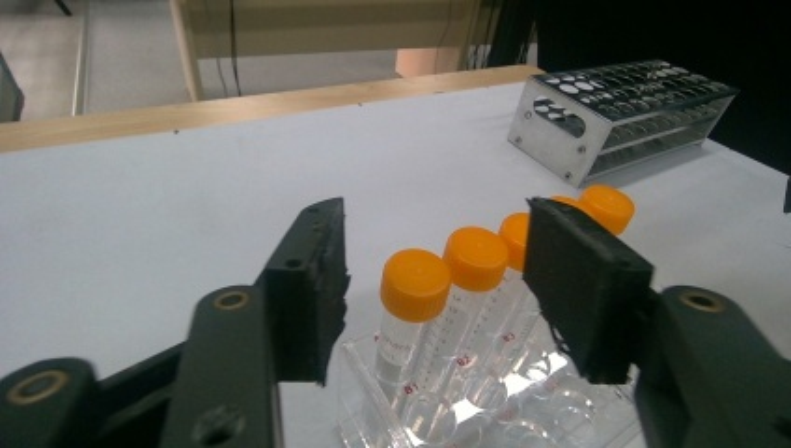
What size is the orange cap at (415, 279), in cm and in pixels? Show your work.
True span ≈ 2.2 cm
Edge pixels: (405, 320), (423, 251)
Span in the image = √((423 - 405)² + (320 - 251)²) = 71 px
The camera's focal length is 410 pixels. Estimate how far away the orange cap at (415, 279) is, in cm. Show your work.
Depth = focal length · true span / span in the image = 410 · 2.2 / 71 = 12.7 cm
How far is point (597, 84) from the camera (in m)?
0.410
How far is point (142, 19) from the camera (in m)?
2.700
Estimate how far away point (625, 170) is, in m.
0.433
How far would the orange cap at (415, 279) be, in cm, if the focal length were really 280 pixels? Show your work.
Depth = focal length · true span / span in the image = 280 · 2.2 / 71 = 8.7 cm
